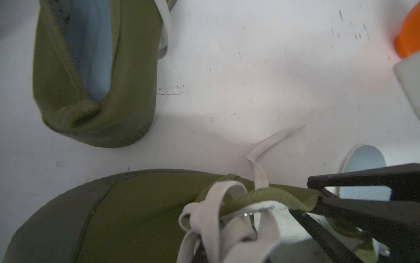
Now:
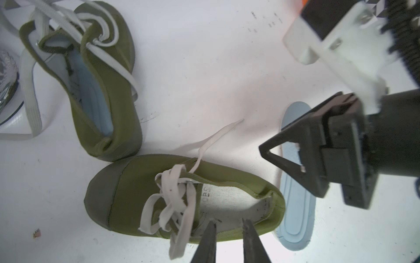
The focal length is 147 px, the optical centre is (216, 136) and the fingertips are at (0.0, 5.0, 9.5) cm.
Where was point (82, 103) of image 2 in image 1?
[68, 24]
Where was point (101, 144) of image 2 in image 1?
[74, 111]
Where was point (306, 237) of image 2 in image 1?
out of view
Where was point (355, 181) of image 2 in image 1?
out of view
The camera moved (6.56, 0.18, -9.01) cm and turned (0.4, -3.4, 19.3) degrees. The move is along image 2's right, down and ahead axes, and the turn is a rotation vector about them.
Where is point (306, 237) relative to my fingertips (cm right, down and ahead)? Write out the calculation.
Same point in image 1: out of view, so can't triangulate
Depth ≈ 23.2 cm
Right of the camera ≈ 14.1 cm
Down from the camera ≈ 14.8 cm
From the fingertips = (right, down, depth) - fingertips = (14.1, 14.8, 23.2) - (0.0, 5.0, 9.5) = (14.1, 9.8, 13.7) cm
Between the fingers? no
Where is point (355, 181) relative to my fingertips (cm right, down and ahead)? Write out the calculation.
Same point in image 1: out of view, so can't triangulate
Depth ≈ 10.7 cm
Right of the camera ≈ 10.1 cm
Down from the camera ≈ 3.0 cm
From the fingertips = (right, down, depth) - fingertips = (10.1, 3.0, 10.7) - (0.0, 5.0, 9.5) = (10.1, -2.0, 1.2) cm
Between the fingers? no
